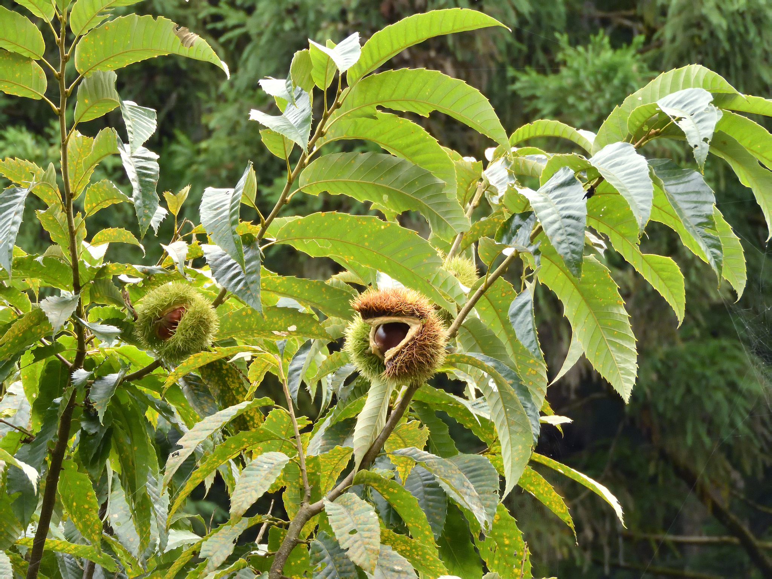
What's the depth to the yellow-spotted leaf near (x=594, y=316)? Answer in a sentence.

The z-distance from the camera to the yellow-spotted leaf near (x=594, y=316) is 29.4in.

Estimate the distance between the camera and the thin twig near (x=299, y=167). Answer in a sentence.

The thin twig near (x=299, y=167) has a depth from the camera of 30.5in.

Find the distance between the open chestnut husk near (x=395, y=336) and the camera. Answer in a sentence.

Measured from the camera, the open chestnut husk near (x=395, y=336) is 30.7in away.

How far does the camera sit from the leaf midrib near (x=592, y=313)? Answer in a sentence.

The camera is separated from the leaf midrib near (x=592, y=313) by 29.5in.

